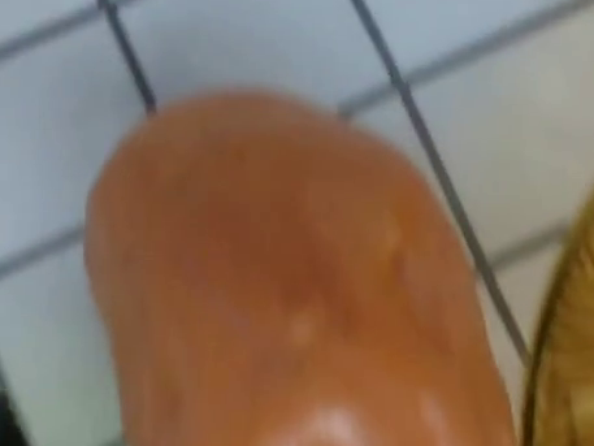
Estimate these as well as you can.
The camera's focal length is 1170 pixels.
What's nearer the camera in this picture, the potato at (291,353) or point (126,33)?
the potato at (291,353)
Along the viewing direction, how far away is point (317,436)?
17.3 centimeters
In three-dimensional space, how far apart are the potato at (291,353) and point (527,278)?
7.8 centimeters
